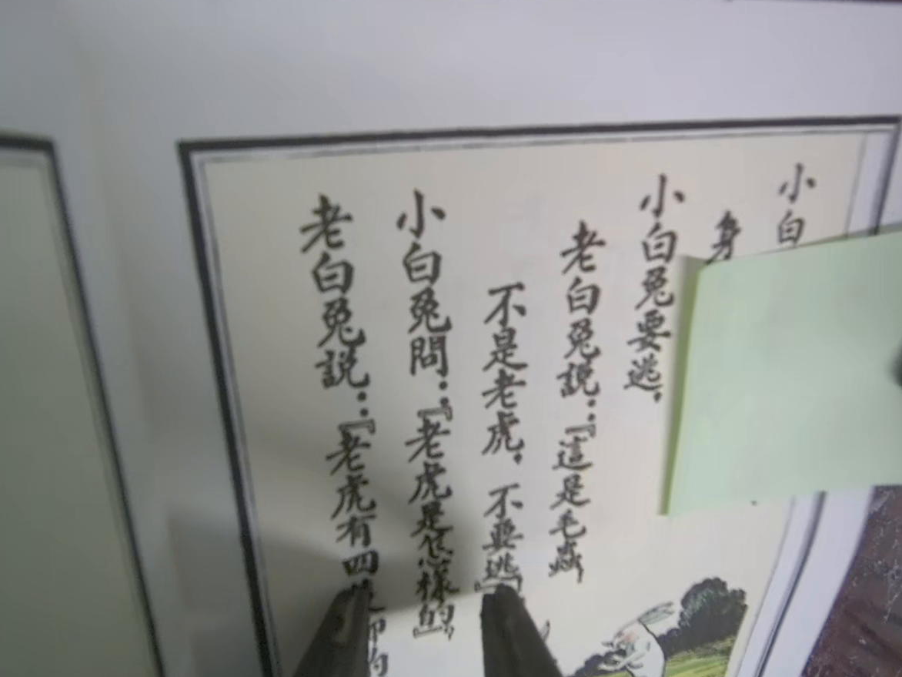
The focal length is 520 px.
The left/right gap between the gripper fingers and the book seen at 181,294 measures 0.035 meters left.
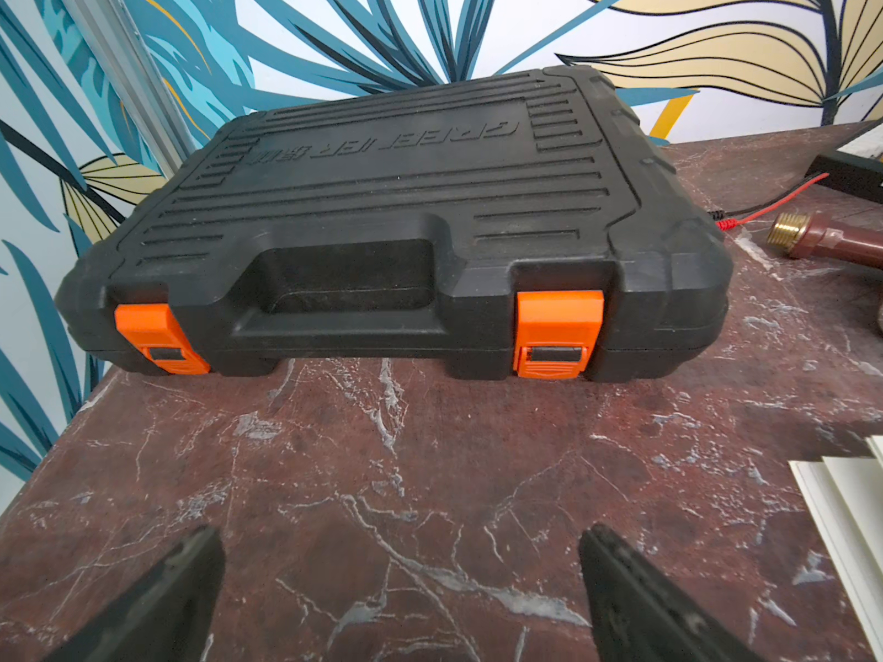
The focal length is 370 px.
The left/right gap between the gripper fingers and the black toolbox seen at 365,226 measures 0.019 meters left.
